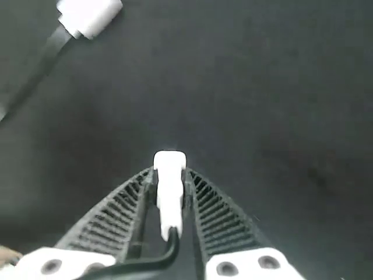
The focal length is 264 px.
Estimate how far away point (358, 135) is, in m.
0.218
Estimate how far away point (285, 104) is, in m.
0.226
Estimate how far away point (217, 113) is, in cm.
23.2
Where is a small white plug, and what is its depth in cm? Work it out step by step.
Pixel: (169, 193)
Edge pixels: (157, 196), (183, 196)
Apparent size = 183 - 157 = 26 px
Physical size: about 1.2 cm
Depth = focal length * physical size / apparent size = 264 * 1.2 / 26 = 12.2 cm
